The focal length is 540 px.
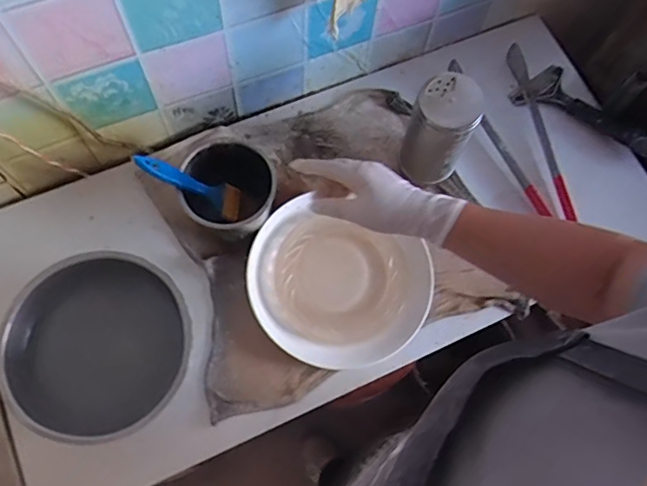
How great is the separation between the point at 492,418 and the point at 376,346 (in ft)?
1.199

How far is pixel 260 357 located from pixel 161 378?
0.120 metres

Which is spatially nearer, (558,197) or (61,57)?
(61,57)

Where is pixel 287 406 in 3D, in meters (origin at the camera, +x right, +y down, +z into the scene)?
(-0.043, 0.197, 0.645)

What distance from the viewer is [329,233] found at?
2.325ft

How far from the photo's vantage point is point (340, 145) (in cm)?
77.8

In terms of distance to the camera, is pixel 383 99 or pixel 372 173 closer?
pixel 372 173

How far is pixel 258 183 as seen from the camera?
0.688m

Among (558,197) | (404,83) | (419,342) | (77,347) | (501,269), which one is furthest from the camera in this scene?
(404,83)

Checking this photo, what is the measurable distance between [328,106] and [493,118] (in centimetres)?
23.7

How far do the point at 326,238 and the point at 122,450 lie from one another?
0.357m

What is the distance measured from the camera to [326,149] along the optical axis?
0.773m

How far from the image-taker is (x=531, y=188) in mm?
731

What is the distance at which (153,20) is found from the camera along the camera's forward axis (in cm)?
55.9

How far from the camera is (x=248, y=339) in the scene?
670 mm

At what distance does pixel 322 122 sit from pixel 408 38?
175mm

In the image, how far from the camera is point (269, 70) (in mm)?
721

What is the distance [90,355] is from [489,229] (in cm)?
46.1

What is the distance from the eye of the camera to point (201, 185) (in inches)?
25.74

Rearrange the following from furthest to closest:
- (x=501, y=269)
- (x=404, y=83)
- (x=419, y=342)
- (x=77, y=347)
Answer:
(x=404, y=83)
(x=419, y=342)
(x=77, y=347)
(x=501, y=269)

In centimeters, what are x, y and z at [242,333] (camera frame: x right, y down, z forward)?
(-10.2, 11.4, 67.4)

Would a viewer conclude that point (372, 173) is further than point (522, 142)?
No

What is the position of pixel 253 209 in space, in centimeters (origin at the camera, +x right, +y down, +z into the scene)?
(-9.2, -4.4, 70.2)
